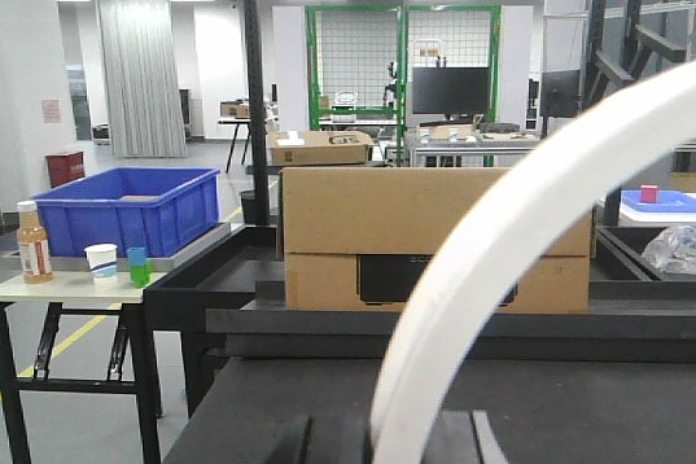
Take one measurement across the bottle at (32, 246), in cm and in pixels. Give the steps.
True size ~ 17.8 cm
Opposite edges: (26, 202), (38, 282)
Size in pixels = sqrt((38 - 26)**2 + (282 - 202)**2) = 81 px
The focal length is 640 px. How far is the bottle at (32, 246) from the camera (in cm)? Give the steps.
Depth = focal length * true size / size in pixels = 640 * 17.8 / 81 = 140.6 cm
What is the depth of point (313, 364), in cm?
96.2
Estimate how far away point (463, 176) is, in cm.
91.5
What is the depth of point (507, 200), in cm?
7.8
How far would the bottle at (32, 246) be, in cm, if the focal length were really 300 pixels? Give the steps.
Depth = focal length * true size / size in pixels = 300 * 17.8 / 81 = 65.9 cm
